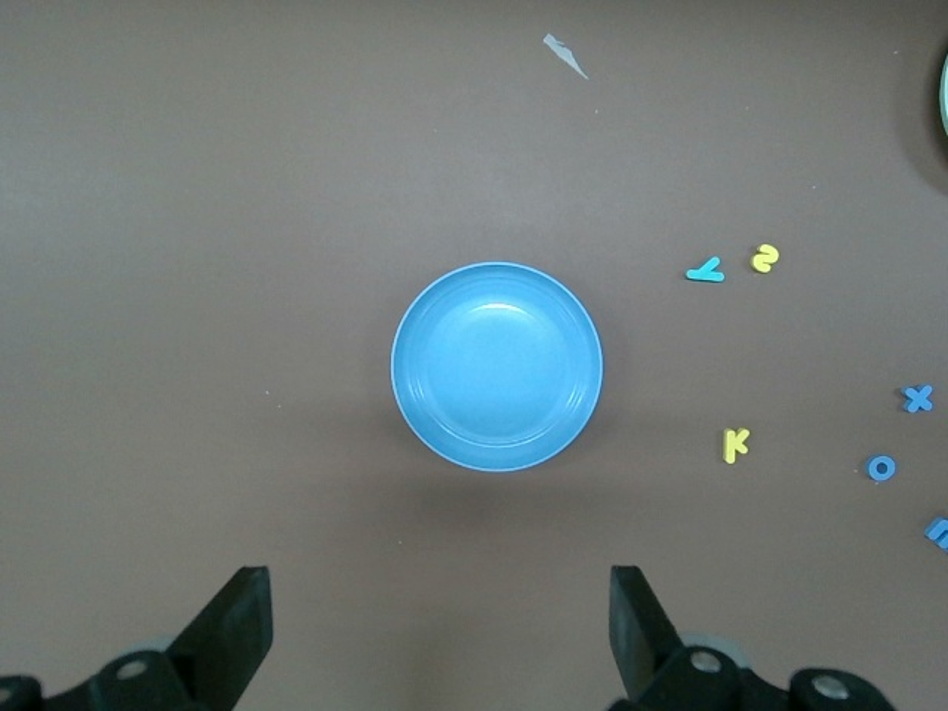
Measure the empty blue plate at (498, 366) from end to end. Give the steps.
Real span ≈ 19.9 cm
Edge pixels: (390, 367), (603, 367)
Span in the image = 603 - 390 = 213 px
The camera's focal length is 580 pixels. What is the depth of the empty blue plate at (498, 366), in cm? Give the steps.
Distance from the camera = focal length * real span / span in the image = 580 * 19.9 / 213 = 54.2 cm
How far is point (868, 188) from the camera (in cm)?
52.6
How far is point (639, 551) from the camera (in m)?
0.575
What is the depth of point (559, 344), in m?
0.546
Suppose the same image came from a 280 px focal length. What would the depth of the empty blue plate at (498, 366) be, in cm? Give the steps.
Distance from the camera = focal length * real span / span in the image = 280 * 19.9 / 213 = 26.2 cm
